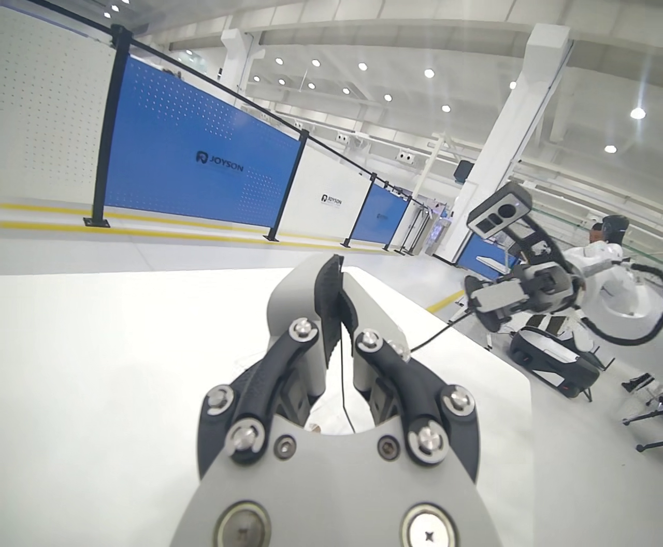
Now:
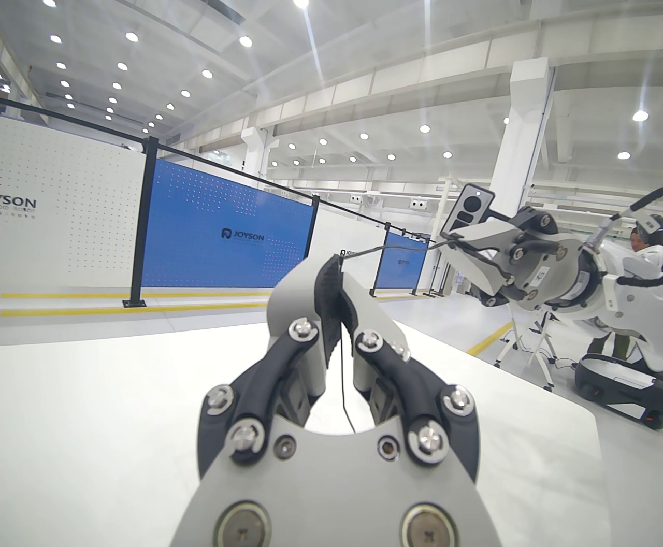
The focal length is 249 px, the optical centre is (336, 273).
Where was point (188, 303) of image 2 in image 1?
[157, 230]
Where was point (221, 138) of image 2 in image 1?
[197, 36]
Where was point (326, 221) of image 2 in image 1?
[309, 159]
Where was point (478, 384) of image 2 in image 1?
[444, 340]
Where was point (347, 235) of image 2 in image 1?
[330, 180]
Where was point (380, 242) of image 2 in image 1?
[363, 193]
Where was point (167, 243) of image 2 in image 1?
[133, 160]
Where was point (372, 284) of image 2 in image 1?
[348, 234]
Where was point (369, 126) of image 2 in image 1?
[369, 56]
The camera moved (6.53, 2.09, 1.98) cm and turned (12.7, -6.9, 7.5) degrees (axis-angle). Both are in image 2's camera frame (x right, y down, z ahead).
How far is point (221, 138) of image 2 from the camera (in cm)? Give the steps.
Match in image 1: (197, 36)
Lens distortion: too large to triangulate
Depth ≈ 571.8 cm
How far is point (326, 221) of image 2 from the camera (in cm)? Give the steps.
Match in image 1: (309, 159)
Lens distortion: small
Corrected for the turn = (309, 159) rotated by (-12.7, 6.9, -7.5) degrees = (330, 223)
Shift in x = 330 - 326 = 4 px, too small to triangulate
Depth ≈ 311.5 cm
